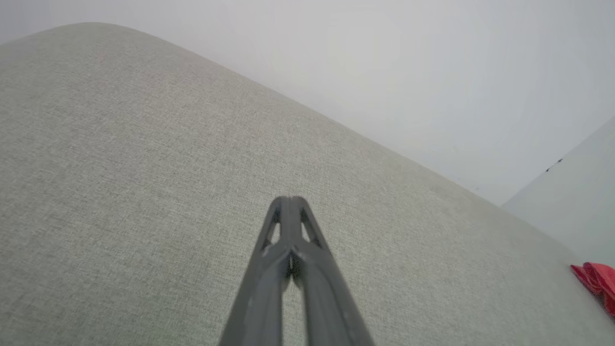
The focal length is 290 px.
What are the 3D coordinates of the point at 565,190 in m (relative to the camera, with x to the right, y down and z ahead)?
(0.755, 0.052, 0.861)

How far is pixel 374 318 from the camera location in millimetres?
225

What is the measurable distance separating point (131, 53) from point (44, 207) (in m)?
0.260

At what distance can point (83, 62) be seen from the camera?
0.291m

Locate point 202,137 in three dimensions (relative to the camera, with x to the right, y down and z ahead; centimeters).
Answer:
(-10.4, -3.5, 27.3)

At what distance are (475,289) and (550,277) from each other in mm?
216

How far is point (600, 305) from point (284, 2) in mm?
735

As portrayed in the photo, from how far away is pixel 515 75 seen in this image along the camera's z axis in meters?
0.604

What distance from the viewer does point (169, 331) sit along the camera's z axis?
159 millimetres

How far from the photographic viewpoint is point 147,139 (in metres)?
0.239

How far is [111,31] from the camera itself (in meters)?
0.376

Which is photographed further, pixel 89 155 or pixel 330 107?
pixel 330 107

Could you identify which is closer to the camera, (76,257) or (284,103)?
(76,257)

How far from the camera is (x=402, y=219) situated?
12.97 inches

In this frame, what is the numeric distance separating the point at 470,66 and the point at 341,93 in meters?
0.266

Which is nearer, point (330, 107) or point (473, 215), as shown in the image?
point (473, 215)

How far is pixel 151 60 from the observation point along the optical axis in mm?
350

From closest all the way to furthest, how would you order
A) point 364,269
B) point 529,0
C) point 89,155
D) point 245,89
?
point 89,155 < point 364,269 < point 245,89 < point 529,0

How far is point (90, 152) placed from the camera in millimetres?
205

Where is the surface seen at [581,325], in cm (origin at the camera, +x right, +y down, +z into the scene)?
(35.2, 19.7, 37.6)

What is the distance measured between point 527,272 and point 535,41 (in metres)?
0.450

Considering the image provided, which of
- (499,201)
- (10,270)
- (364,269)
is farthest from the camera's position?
(499,201)

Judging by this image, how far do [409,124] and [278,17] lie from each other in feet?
1.230
